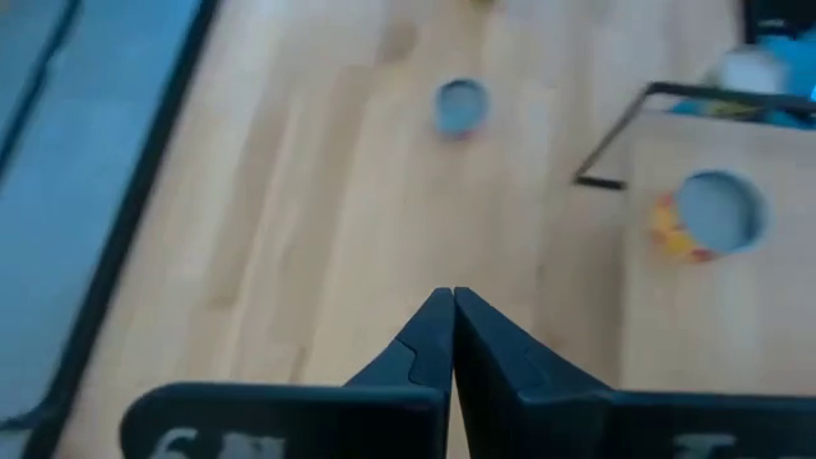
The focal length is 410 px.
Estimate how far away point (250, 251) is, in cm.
48.4
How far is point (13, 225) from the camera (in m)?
1.43
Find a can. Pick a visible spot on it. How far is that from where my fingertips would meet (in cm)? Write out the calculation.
Where the fingertips would meet: at (449, 306), depth ≈ 11.0 cm
Can: at (709, 216), depth ≈ 29.6 cm
Ahead = object depth − fingertip depth = 29.6 − 11.0 = 18.6 cm
Right of the fingertips ≈ 20.6 cm
Down from the fingertips ≈ -3.2 cm
Distance = √(ahead² + right² + down²) = √(18.6² + 20.6² + (-3.2)²) = 27.9 cm
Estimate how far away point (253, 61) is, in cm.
55.8
